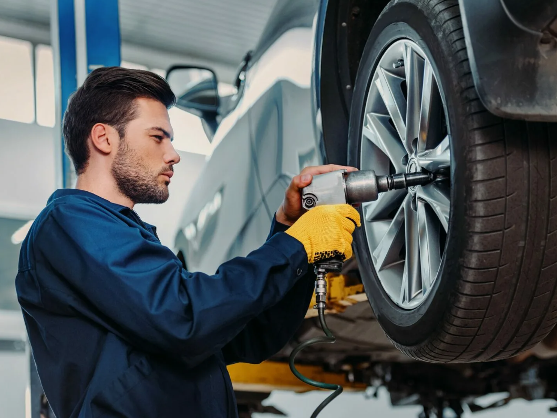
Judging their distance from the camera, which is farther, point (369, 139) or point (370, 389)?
point (370, 389)

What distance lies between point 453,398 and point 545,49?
282 cm

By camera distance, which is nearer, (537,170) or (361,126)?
(537,170)

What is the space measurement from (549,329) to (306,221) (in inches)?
22.6

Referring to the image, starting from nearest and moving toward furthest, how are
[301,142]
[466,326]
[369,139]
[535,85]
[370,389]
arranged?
[535,85]
[466,326]
[369,139]
[301,142]
[370,389]

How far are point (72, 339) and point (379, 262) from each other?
28.6 inches

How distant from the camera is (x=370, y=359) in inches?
140

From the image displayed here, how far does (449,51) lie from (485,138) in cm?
19

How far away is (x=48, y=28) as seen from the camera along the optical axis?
29.4ft

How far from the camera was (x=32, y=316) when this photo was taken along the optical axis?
5.00 feet

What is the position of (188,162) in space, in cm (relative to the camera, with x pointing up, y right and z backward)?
(63, -121, -951)

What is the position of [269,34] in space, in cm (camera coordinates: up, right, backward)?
(59, -3, -240)

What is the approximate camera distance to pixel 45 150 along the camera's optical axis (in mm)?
9007

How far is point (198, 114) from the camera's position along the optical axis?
3089 millimetres

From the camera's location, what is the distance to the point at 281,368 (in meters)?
3.43

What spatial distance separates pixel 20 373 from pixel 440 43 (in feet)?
24.7

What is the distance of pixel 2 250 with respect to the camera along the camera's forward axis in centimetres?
851

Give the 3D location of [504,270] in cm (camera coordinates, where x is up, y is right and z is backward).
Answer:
(-12, 43, -135)

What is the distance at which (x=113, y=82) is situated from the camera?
5.58 ft

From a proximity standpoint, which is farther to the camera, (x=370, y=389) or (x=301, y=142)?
(x=370, y=389)

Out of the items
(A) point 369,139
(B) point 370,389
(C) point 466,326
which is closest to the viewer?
(C) point 466,326

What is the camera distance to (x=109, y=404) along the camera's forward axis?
138 centimetres

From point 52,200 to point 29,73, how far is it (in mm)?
8192
